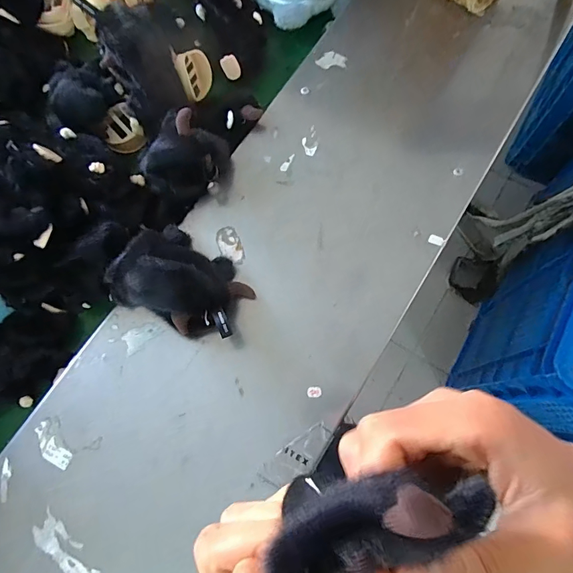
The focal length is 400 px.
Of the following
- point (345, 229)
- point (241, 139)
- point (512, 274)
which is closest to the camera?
point (345, 229)

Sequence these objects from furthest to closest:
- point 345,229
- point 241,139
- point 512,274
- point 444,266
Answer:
1. point 444,266
2. point 512,274
3. point 241,139
4. point 345,229

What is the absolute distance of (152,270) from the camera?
35.2 cm

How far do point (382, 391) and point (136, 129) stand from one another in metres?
0.825

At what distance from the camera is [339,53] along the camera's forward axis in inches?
18.33

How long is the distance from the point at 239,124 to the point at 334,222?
15.4 cm

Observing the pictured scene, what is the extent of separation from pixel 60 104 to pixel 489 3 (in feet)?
1.607

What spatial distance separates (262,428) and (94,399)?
0.156 metres

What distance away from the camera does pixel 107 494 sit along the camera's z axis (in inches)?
13.58

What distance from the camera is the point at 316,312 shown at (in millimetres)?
384

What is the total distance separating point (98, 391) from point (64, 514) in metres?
0.102

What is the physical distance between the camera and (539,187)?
110.3 cm

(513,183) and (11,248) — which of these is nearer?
(11,248)

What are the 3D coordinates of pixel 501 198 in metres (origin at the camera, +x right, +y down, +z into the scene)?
(0.628, -0.257, 1.179)

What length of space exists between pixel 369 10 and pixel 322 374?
1.414 ft

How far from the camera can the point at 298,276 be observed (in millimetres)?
395

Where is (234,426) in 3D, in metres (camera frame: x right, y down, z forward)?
(-0.046, 0.123, 0.355)

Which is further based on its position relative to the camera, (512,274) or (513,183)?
(513,183)

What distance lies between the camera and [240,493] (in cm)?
33.8

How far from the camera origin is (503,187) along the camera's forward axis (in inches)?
46.04

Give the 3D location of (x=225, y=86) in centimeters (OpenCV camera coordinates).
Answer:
(-7.4, -24.1, 48.8)

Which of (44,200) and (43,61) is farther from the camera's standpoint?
(43,61)

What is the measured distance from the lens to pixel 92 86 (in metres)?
0.457
